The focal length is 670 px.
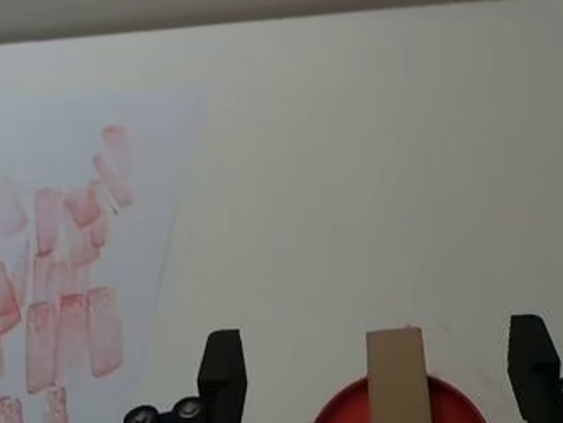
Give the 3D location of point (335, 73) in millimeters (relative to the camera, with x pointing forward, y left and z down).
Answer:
(355, -30, -75)

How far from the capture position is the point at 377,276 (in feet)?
0.914

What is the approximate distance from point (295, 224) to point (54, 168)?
0.131 meters

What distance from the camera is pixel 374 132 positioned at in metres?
0.326

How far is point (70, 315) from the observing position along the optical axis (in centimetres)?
29.4

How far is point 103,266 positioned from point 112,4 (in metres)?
0.178

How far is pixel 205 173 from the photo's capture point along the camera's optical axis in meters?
0.329

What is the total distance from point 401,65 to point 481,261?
128 millimetres

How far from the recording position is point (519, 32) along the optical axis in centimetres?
34.9

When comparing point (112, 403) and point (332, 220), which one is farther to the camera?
point (332, 220)

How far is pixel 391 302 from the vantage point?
0.886 ft

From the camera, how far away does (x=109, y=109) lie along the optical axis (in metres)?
0.369

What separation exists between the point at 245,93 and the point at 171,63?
0.055m

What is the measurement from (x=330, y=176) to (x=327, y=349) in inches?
3.44

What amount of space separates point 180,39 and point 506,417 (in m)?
0.277

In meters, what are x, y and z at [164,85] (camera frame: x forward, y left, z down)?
(0.373, 0.063, -0.070)

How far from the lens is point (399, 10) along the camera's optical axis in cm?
37.8

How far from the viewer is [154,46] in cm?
39.7

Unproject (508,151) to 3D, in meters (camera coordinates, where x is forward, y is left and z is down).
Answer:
(0.304, -0.107, -0.028)

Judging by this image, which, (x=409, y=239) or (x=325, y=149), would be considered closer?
(x=409, y=239)

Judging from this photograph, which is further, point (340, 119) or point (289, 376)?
point (340, 119)

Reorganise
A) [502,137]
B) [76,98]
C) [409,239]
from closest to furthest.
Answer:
[409,239] < [502,137] < [76,98]

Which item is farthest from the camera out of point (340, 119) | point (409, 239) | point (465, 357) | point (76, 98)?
point (76, 98)
